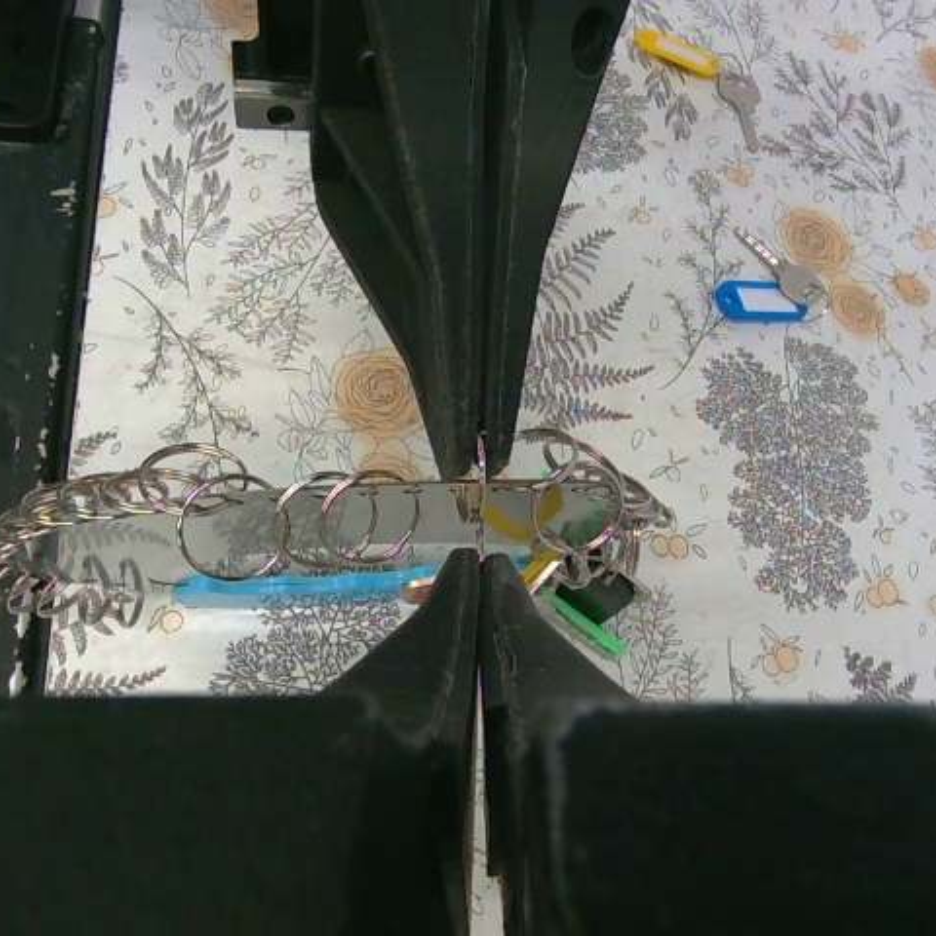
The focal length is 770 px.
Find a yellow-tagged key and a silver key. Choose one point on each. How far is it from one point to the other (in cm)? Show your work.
Yellow-tagged key: at (697, 59), depth ≈ 40.1 cm
Silver key: at (800, 283), depth ≈ 36.6 cm
Offset in the image plane ≈ 13.4 cm
Depth offset = 40.1 - 36.6 = 3.5 cm
Distance = √(offset in the image plane² + depth offset²) = √(13.4² + 3.5²) = 13.8 cm
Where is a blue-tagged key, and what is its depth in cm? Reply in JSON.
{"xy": [747, 301], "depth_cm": 35.2}
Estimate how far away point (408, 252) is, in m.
0.148
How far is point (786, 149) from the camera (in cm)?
40.0
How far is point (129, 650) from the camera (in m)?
0.253
